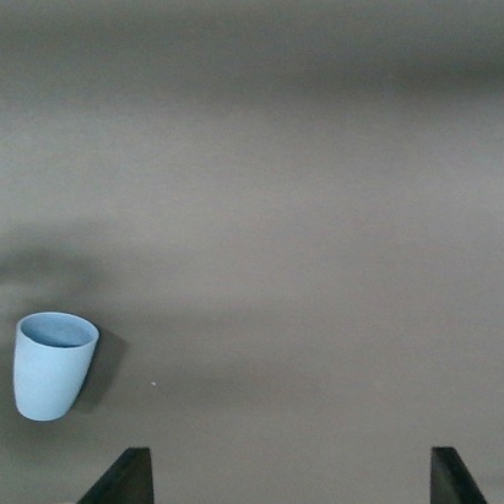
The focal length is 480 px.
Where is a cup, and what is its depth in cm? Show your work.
Position in the image: (55, 342)
Edges: (50, 420), (59, 313)
Apparent span = sqrt((59 - 50)^2 + (420 - 313)^2) = 107 px
Real span: about 12.3 cm
Distance = focal length * real span / apparent span = 480 * 12.3 / 107 = 55.2 cm
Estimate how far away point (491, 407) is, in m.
0.52
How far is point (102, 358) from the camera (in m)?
0.56
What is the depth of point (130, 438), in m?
0.58
